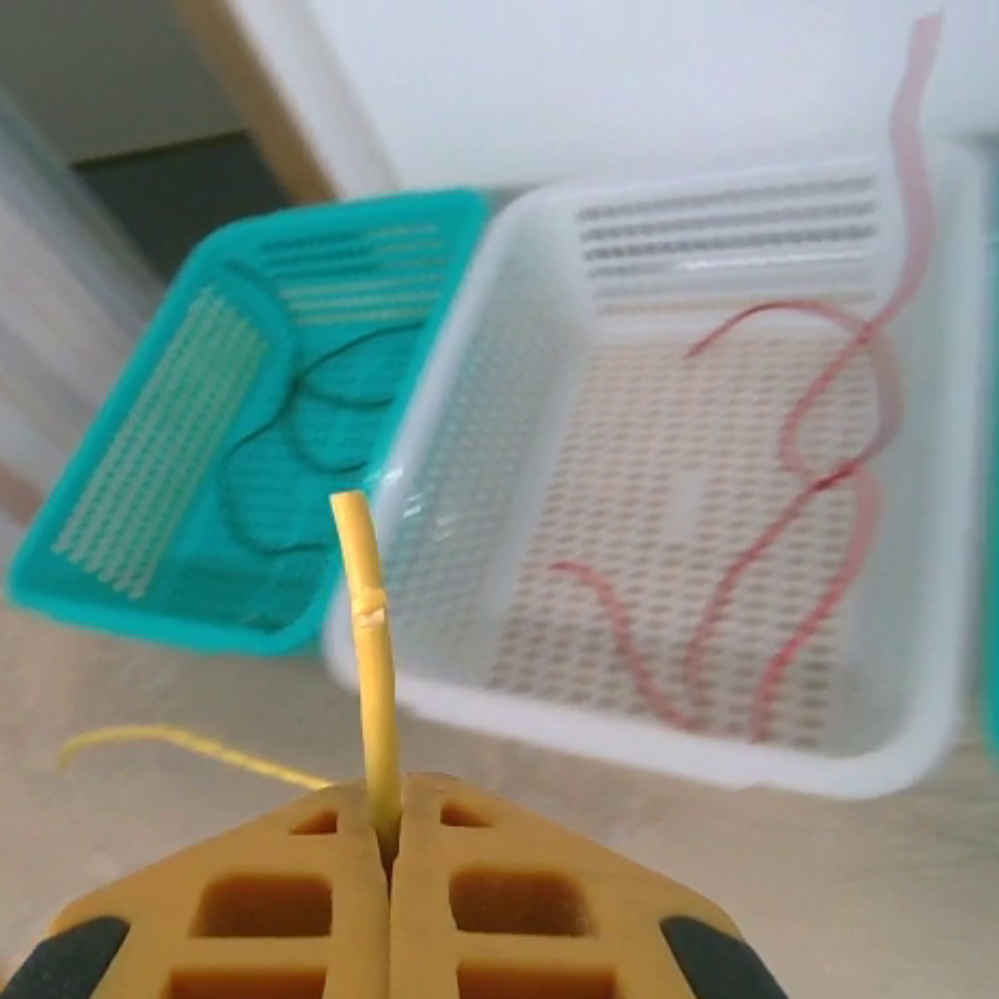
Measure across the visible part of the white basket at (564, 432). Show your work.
True size ≈ 26.6 cm
Edges: (395, 448), (977, 477)
Size in the image = √((977 − 395)² + (477 − 448)²) = 583 px
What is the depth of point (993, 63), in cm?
48.7
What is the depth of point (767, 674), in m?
0.418
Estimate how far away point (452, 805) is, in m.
0.084
